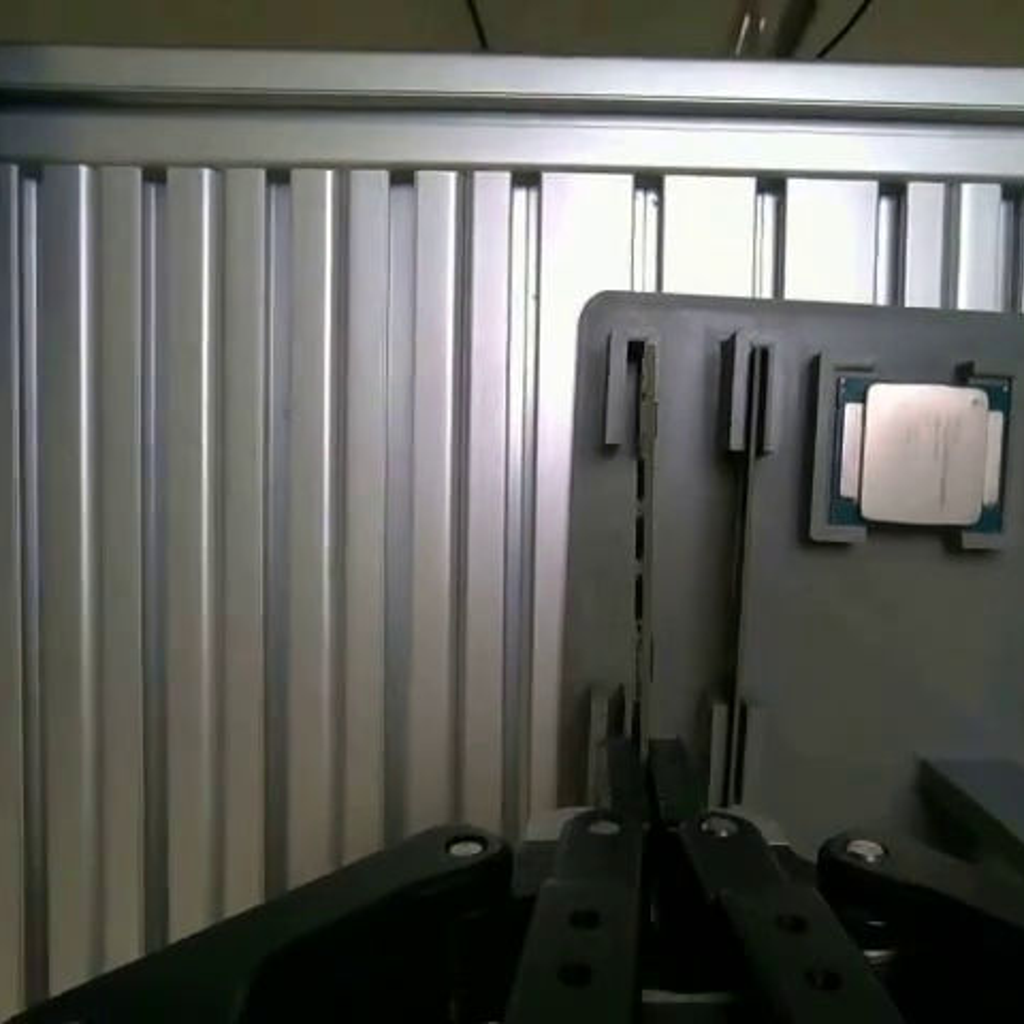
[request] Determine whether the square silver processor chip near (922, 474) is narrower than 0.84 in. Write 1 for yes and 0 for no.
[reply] 0
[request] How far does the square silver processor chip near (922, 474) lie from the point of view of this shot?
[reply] Looking through the camera, the square silver processor chip near (922, 474) is about 25.7 cm away.
